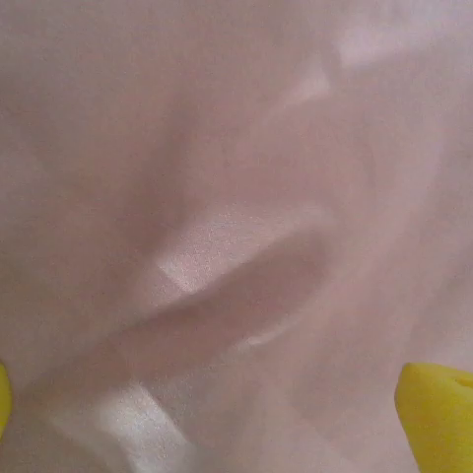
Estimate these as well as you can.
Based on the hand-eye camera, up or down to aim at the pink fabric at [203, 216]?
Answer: Up
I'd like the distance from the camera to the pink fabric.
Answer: 10.9 centimetres
